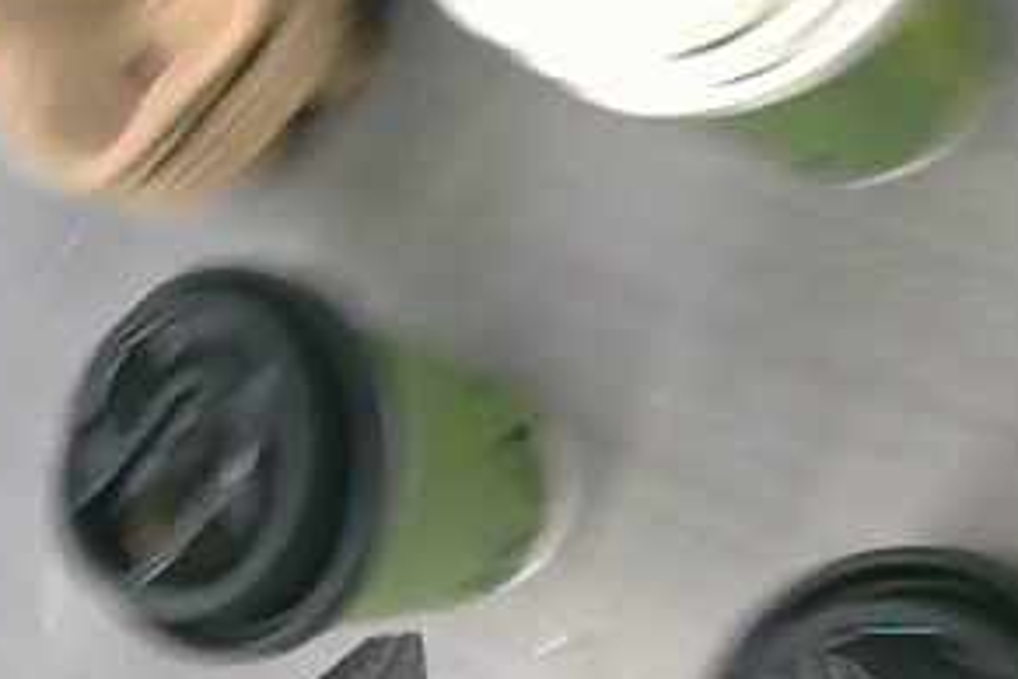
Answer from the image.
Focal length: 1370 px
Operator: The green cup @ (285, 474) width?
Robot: 75 millimetres
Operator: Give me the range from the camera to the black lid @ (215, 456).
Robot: 291 millimetres
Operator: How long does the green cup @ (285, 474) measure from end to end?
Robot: 115 millimetres
